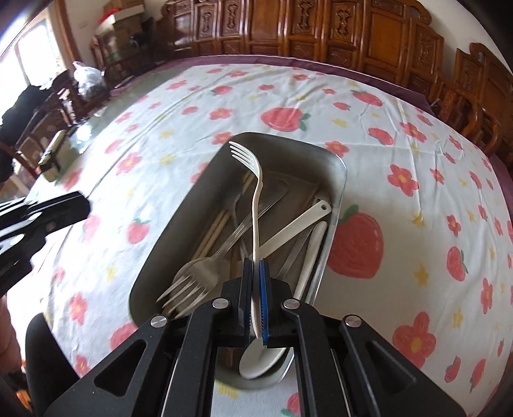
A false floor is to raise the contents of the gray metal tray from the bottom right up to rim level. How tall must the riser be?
5.1 centimetres

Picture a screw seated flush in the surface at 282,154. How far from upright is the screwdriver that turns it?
89 deg

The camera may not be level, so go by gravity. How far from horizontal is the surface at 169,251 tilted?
85 deg

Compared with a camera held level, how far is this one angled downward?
57 deg

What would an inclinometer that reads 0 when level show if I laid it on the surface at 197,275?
17 deg

